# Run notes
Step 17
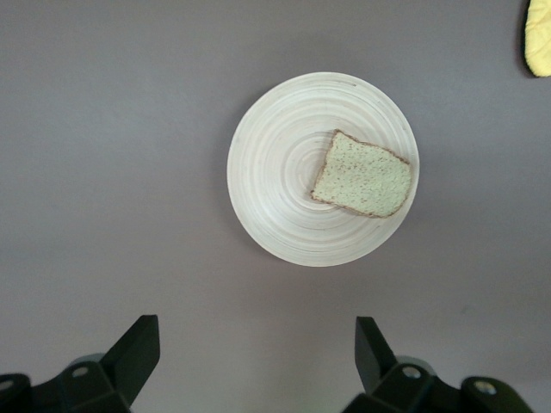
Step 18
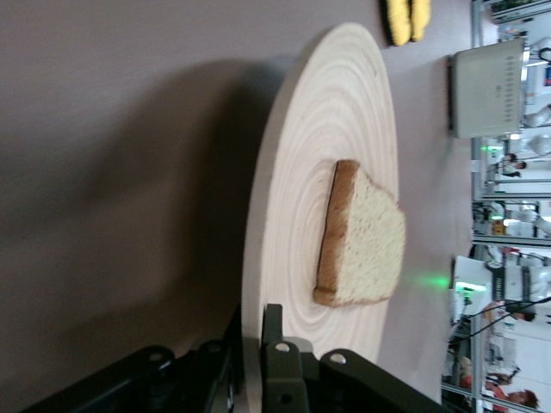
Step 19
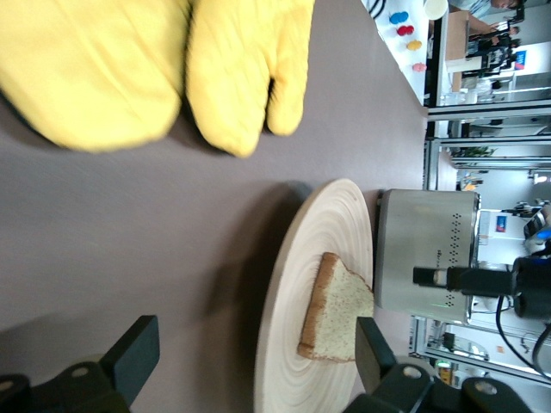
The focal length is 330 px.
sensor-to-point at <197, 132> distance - 219 millimeters.
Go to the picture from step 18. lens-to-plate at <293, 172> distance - 197 millimeters.
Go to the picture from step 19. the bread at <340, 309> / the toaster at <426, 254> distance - 301 millimeters.
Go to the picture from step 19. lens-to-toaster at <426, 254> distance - 605 millimeters.
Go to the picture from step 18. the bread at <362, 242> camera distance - 260 millimeters.
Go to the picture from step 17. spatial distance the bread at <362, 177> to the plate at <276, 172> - 138 millimeters.
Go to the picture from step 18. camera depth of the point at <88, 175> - 139 millimeters.
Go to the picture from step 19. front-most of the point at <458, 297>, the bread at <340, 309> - The bread at <340, 309>.
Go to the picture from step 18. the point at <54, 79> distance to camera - 128 millimeters.
